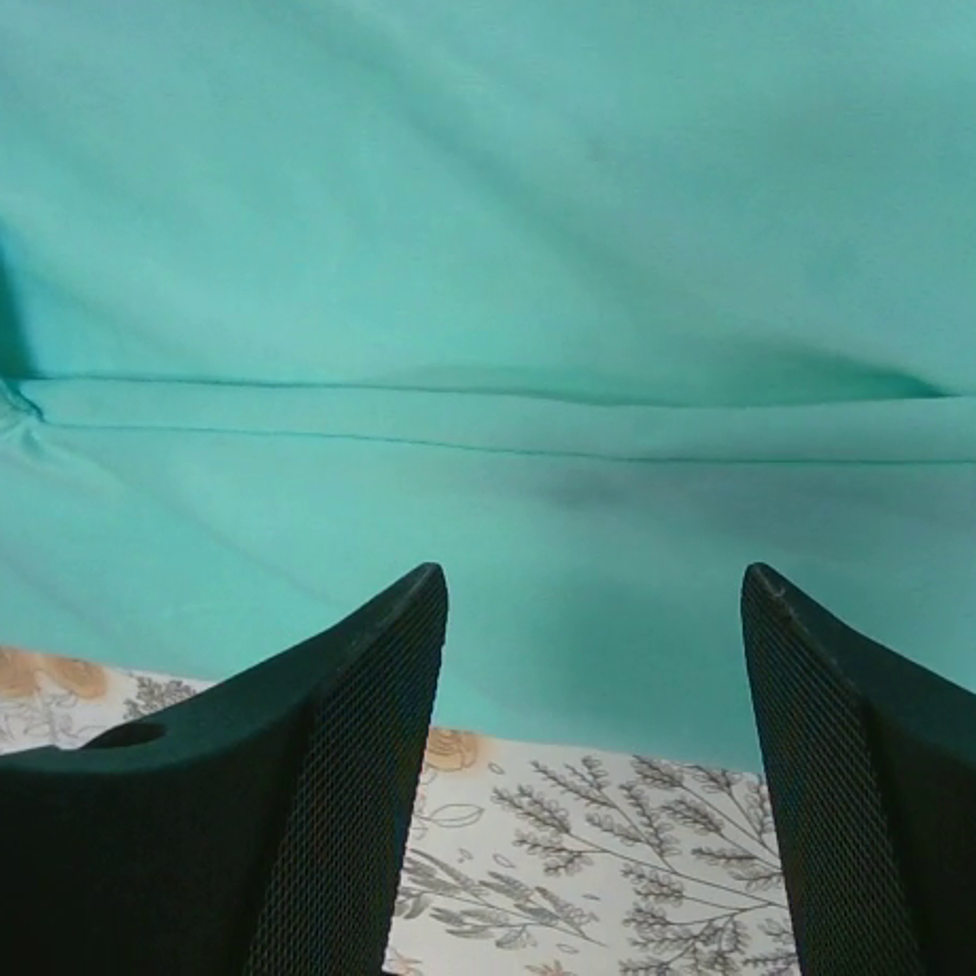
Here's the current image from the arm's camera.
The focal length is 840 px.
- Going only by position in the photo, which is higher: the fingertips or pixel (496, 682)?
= the fingertips
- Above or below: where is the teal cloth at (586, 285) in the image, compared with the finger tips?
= above
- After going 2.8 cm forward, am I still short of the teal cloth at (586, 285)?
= yes
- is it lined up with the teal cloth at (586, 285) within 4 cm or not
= yes
